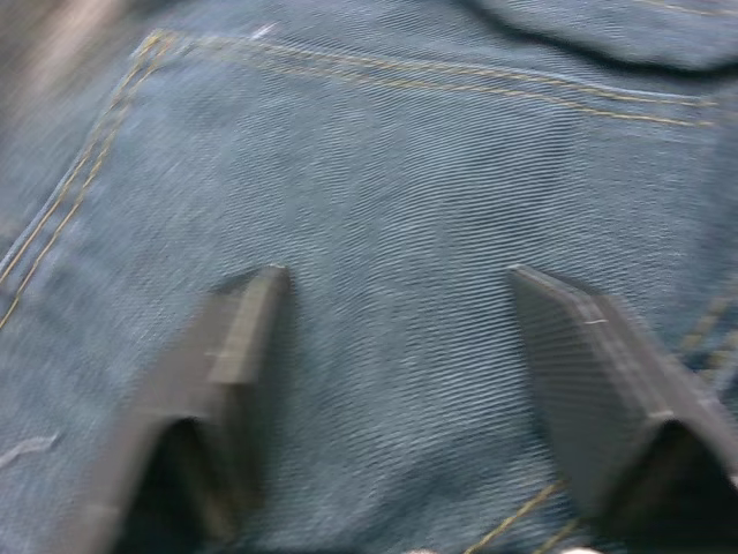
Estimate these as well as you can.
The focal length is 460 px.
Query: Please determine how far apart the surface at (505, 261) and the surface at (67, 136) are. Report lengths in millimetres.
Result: 126 mm.
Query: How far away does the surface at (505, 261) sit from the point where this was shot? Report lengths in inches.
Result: 4.0 in.
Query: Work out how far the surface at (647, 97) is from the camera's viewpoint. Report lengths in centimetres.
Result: 11.7 cm.
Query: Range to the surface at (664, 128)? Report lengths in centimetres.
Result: 11.4 cm.
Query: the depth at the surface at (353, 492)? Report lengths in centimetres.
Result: 8.3 cm.
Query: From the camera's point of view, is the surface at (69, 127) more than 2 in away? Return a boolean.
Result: True
